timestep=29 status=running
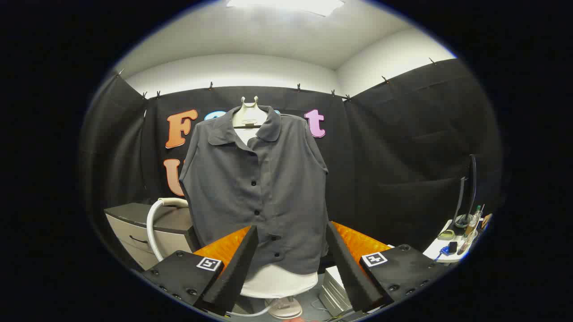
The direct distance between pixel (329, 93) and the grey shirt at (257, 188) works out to 150 cm.
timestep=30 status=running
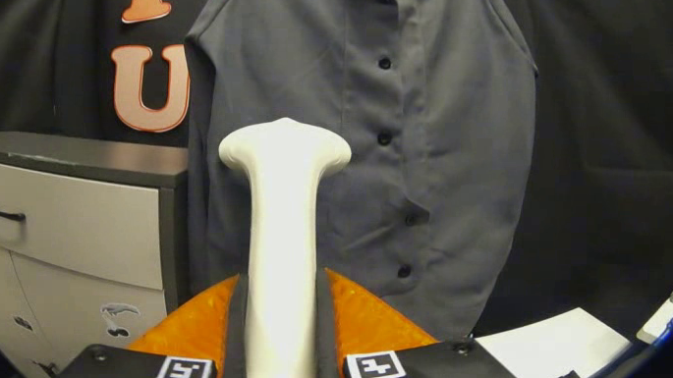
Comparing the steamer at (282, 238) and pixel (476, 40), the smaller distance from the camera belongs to the steamer at (282, 238).
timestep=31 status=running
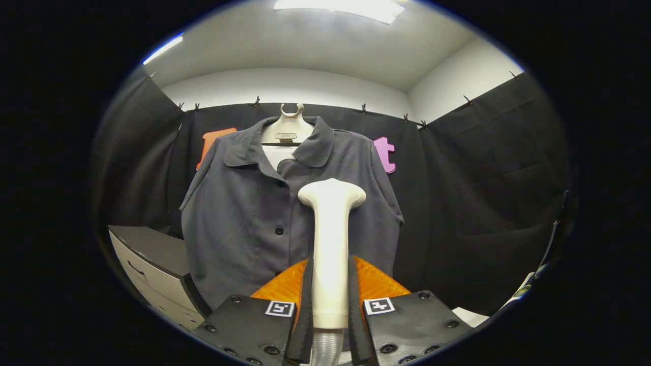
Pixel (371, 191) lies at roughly 32 cm from the camera.
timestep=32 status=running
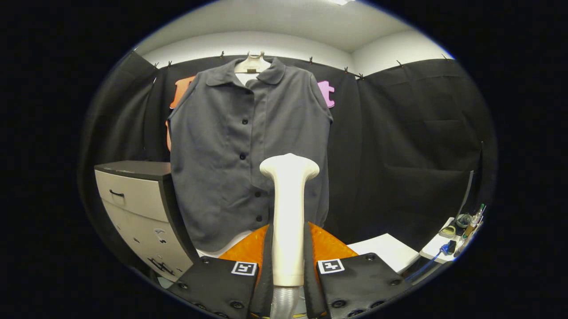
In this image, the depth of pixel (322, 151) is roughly 35 cm.
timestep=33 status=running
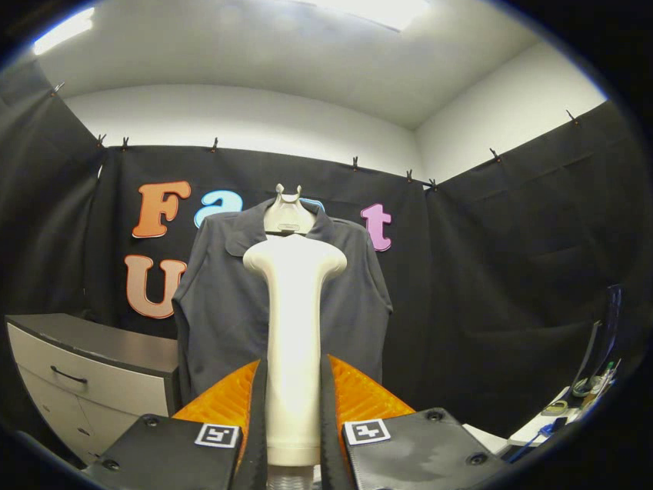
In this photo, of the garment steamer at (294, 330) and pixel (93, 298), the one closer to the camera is the garment steamer at (294, 330).
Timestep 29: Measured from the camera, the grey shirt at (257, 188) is 41 cm away.
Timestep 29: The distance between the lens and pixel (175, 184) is 85 cm.
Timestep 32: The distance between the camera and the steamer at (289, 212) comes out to 13 cm.
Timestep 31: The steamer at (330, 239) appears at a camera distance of 14 cm.
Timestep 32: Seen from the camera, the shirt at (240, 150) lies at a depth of 34 cm.
